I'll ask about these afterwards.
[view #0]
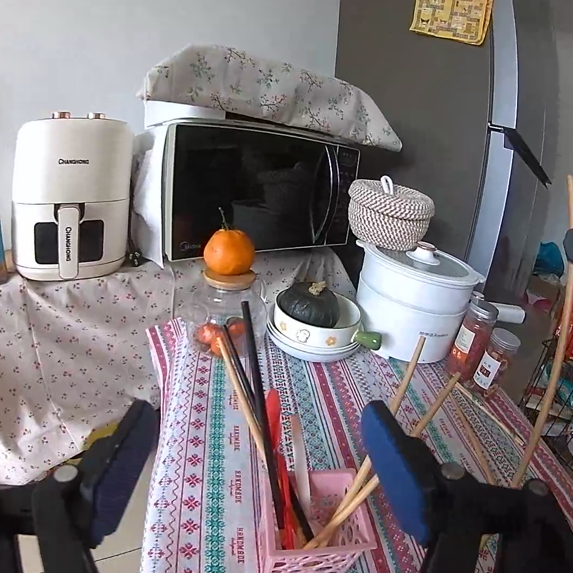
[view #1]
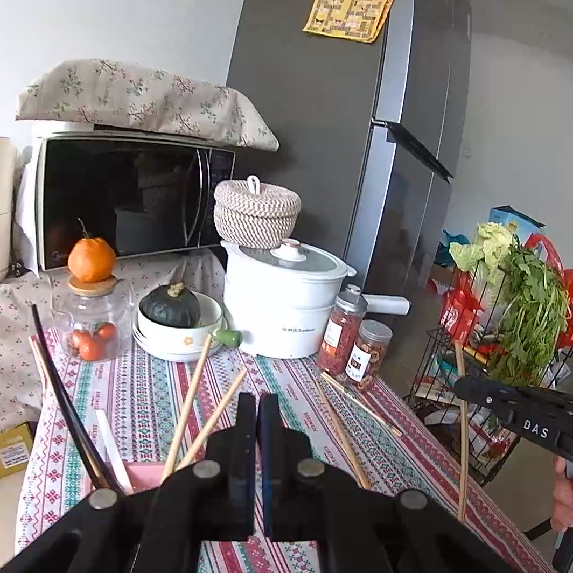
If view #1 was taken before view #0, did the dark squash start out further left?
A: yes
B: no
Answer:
A
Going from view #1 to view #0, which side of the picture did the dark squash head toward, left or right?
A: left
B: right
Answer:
B
